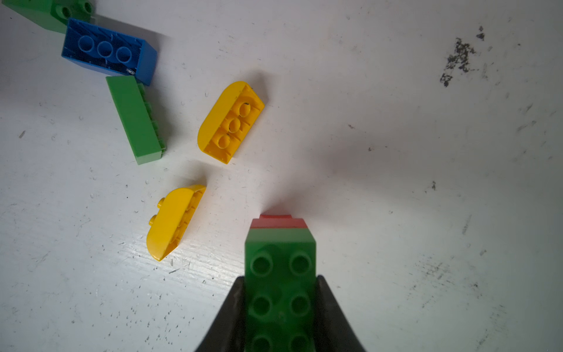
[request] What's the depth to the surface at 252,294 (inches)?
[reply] 3.2 inches.
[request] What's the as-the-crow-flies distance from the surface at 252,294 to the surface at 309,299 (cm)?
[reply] 2.3 centimetres.
